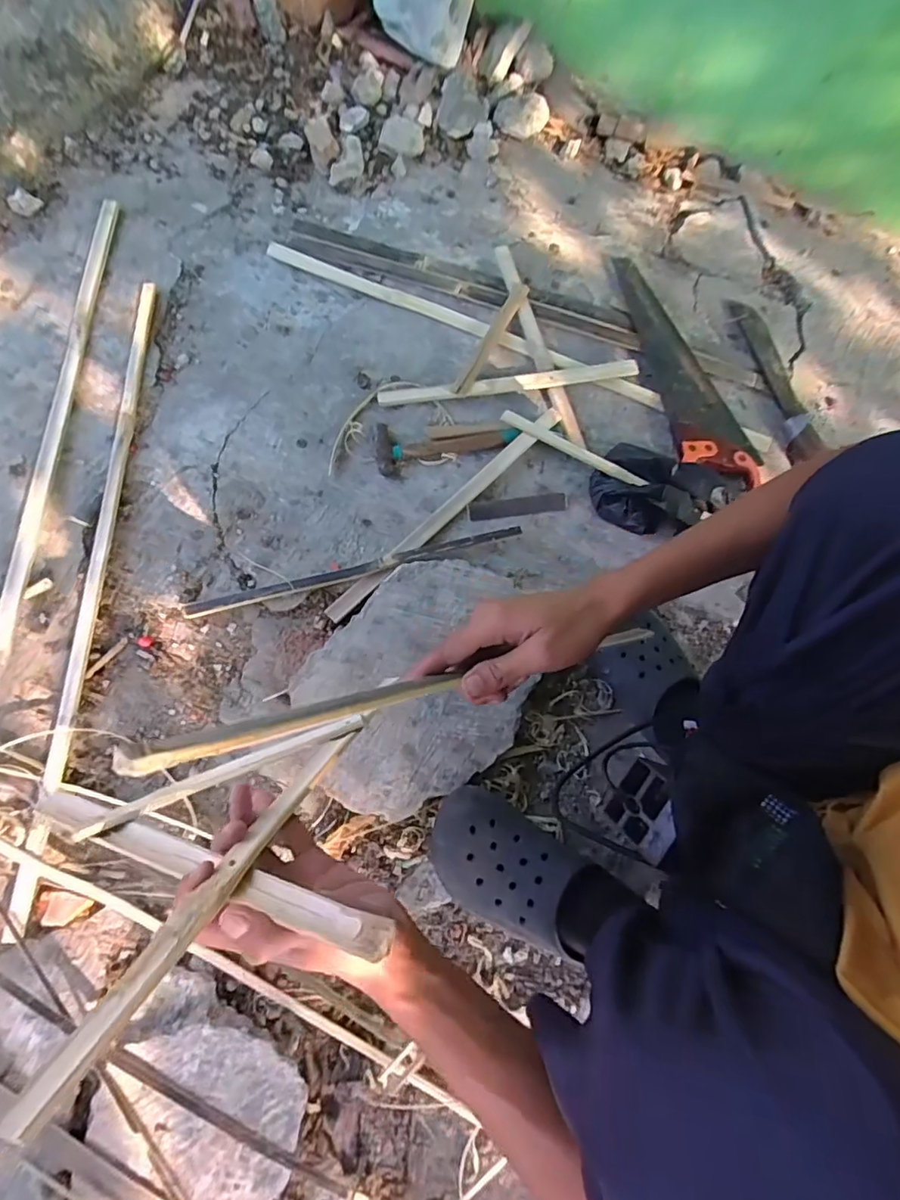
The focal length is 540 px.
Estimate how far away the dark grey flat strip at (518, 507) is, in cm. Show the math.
Opposite edges: (468, 512), (566, 501)
Real size parallel to the image plane ≈ 14.3 cm
Size in pixels = √((566 − 468)² + (512 − 501)²) = 99 px
Distance from the camera = focal length × real size / size in pixels = 540 × 14.3 / 99 = 78.0 cm
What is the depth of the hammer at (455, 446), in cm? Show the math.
Opposite edges: (375, 438), (515, 438)
Real size parallel to the image plane ≈ 20.6 cm
Size in pixels = 515 − 375 = 140 px
Distance from the camera = focal length × real size / size in pixels = 540 × 20.6 / 140 = 79.5 cm
